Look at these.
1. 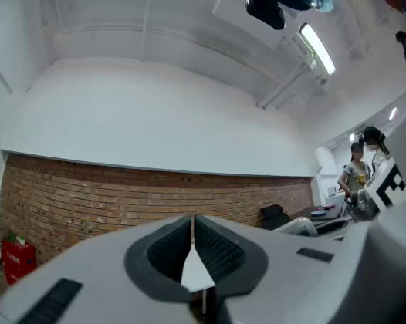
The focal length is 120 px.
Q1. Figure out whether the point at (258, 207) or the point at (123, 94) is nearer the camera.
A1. the point at (123, 94)

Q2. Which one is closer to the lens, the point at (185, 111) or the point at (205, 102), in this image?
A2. the point at (185, 111)

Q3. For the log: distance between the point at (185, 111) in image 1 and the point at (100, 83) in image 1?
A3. approximately 1.07 m

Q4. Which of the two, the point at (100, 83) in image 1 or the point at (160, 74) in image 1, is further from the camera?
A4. the point at (160, 74) in image 1

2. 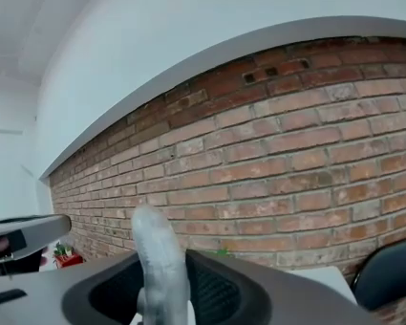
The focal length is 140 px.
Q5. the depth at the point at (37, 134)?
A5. approximately 1.08 m

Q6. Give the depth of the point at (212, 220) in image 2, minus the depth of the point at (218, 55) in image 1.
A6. -0.92 m

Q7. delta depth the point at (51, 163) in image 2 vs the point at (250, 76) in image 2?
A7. approximately 0.35 m

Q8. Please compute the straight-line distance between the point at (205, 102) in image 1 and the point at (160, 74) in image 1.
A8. approximately 0.75 m

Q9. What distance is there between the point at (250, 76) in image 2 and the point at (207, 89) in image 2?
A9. approximately 0.15 m

